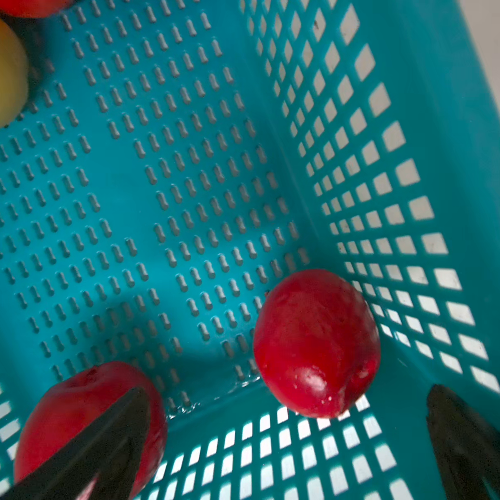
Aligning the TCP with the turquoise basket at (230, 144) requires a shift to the left.
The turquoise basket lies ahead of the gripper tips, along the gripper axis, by 109 mm.
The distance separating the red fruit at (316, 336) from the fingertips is 28 mm.
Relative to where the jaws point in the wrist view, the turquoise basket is 62 mm up.
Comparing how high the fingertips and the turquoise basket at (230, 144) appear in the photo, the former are lower.
